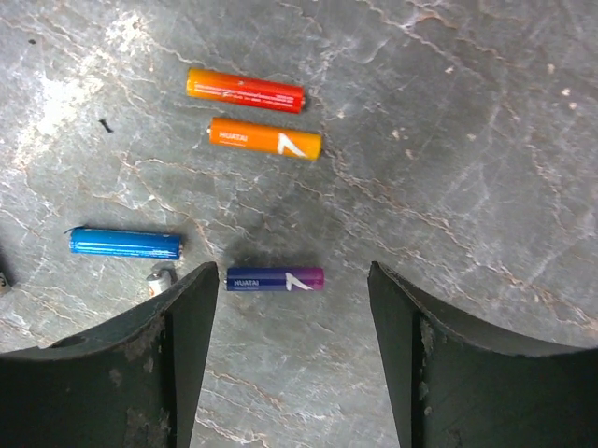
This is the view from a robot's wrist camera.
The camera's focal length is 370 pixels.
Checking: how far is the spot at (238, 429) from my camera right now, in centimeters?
19.4

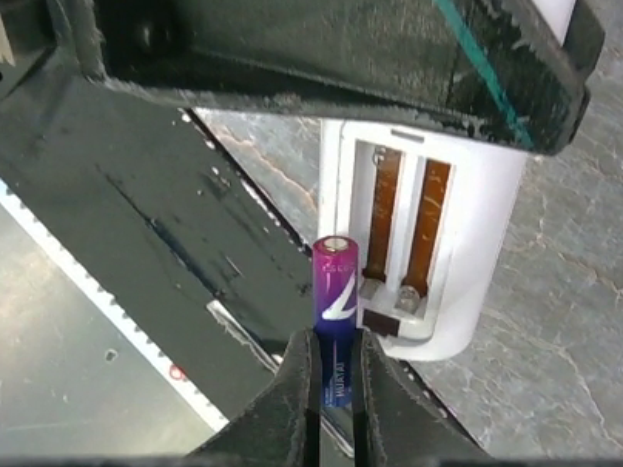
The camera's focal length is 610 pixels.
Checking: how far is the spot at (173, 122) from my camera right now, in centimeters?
33.2

